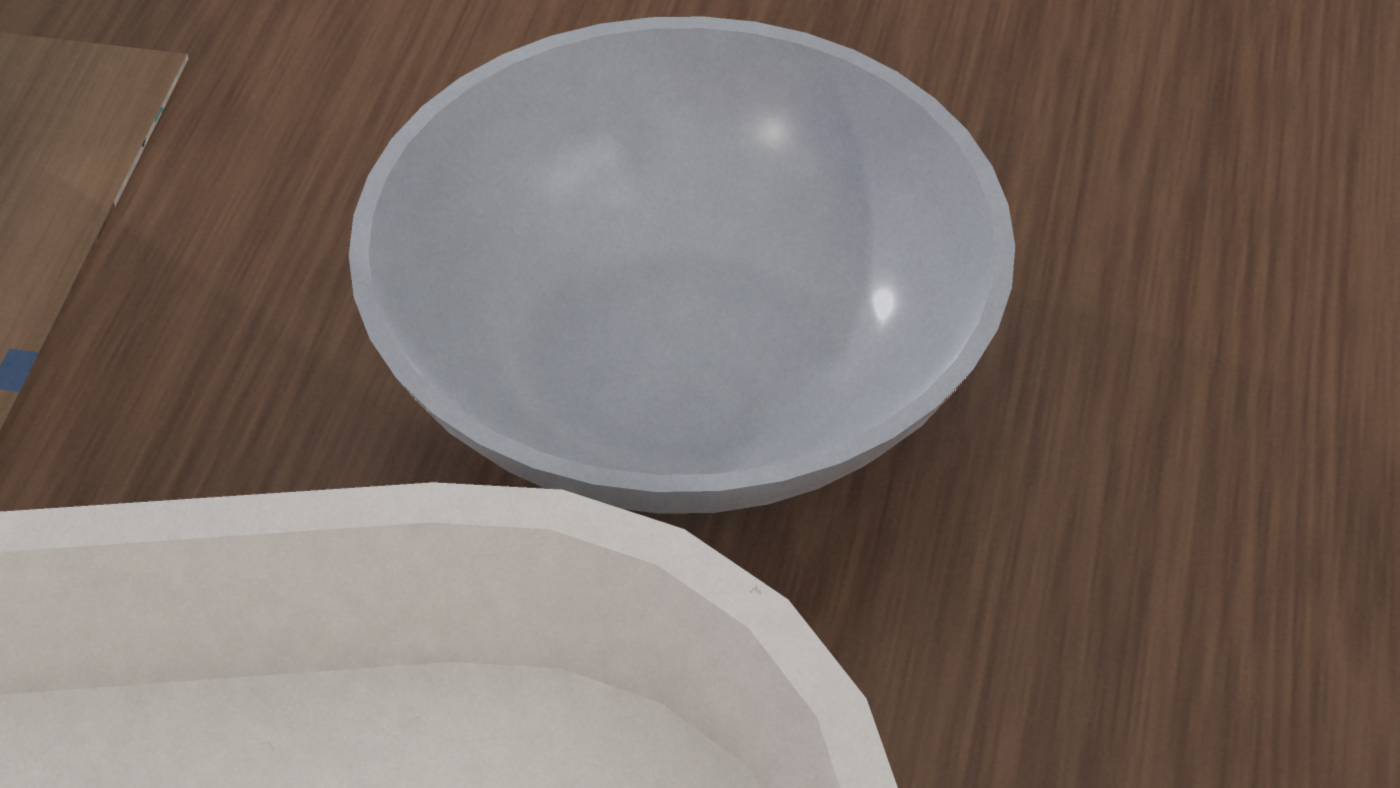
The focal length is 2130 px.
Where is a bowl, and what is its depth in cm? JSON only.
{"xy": [682, 261], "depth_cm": 35.9}
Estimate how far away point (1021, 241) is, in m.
0.368
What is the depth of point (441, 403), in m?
0.304
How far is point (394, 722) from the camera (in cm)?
30.0
